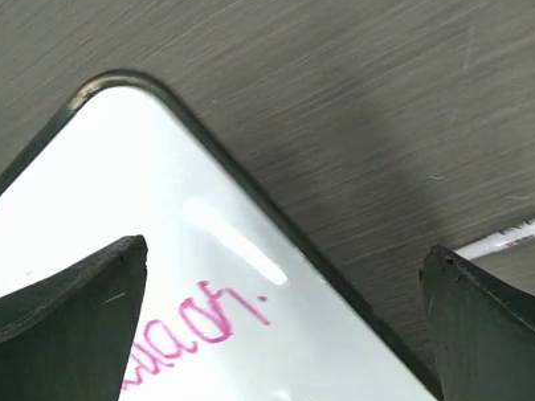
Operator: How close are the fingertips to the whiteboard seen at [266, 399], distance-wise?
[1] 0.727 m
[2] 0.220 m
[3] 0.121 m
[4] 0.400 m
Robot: 3
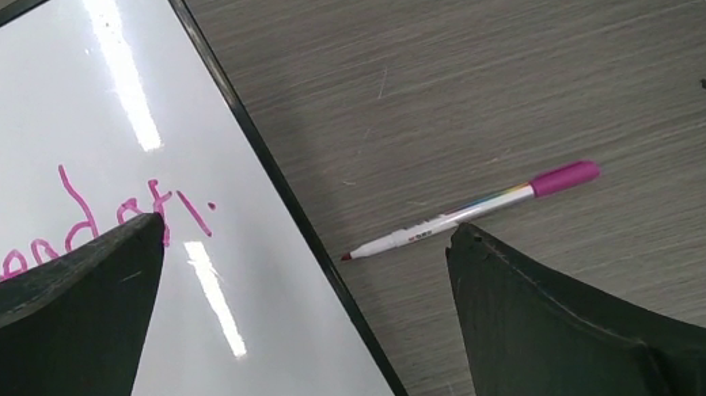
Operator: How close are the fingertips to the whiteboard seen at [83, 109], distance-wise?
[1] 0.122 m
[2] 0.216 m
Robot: 1
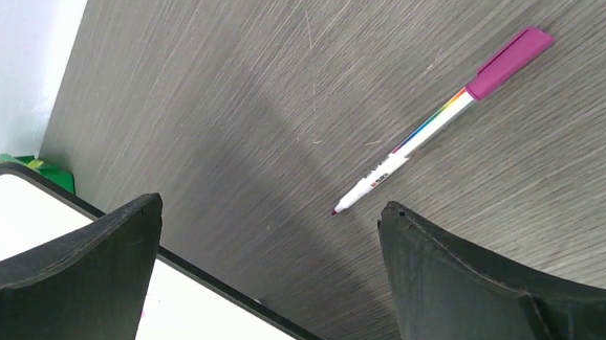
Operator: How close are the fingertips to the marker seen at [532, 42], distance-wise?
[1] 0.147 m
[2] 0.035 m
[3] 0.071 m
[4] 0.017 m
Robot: 1
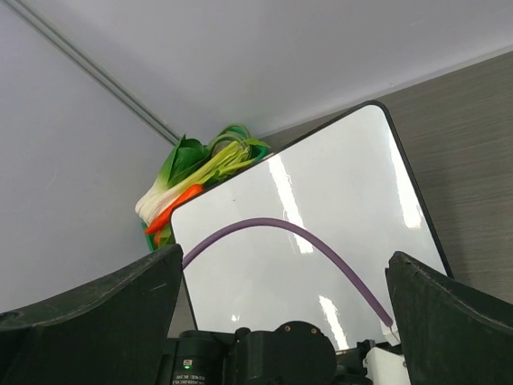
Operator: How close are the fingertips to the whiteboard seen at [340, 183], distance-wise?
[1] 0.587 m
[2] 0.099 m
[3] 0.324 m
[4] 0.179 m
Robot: 3
